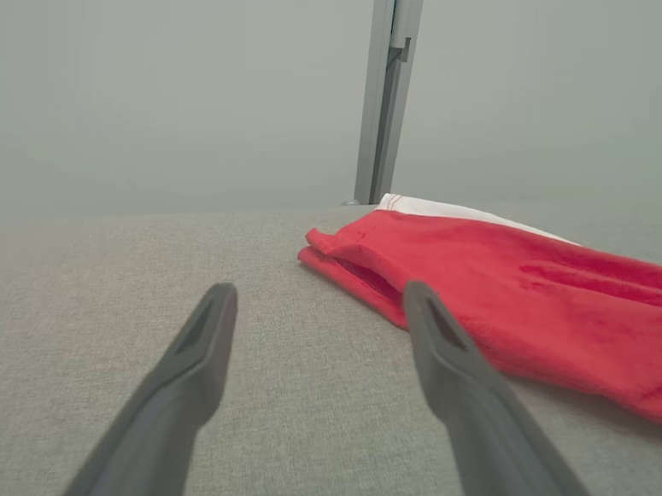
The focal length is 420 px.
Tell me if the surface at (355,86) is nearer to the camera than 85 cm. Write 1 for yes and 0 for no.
1

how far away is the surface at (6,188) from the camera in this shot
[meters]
0.657 m.

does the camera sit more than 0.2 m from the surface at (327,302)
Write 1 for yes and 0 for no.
1

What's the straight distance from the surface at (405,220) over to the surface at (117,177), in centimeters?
53.2 cm.

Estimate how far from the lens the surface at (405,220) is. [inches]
13.7 in.

